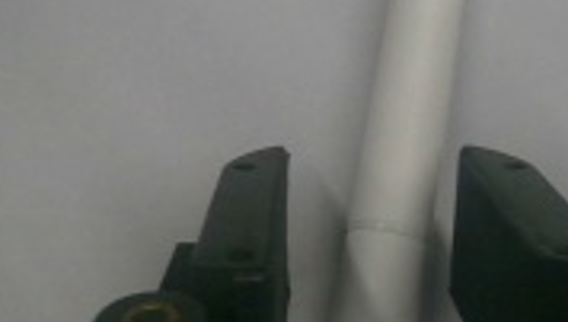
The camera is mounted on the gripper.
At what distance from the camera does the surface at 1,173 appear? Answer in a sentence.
From the lens, the surface at 1,173 is about 12.0 cm away.
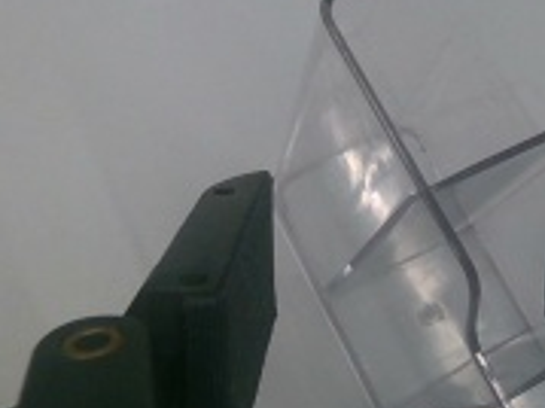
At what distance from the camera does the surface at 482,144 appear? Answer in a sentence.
From the lens, the surface at 482,144 is about 23.7 cm away.
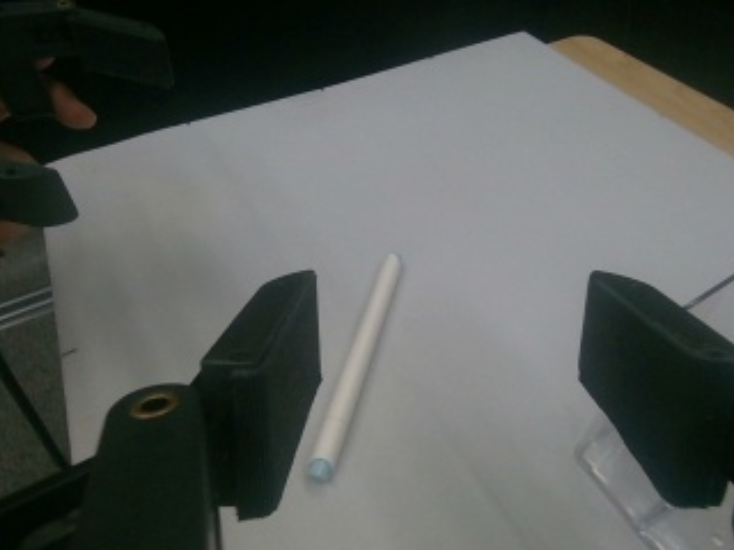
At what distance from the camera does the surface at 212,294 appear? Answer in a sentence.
From the lens, the surface at 212,294 is about 32.3 cm away.
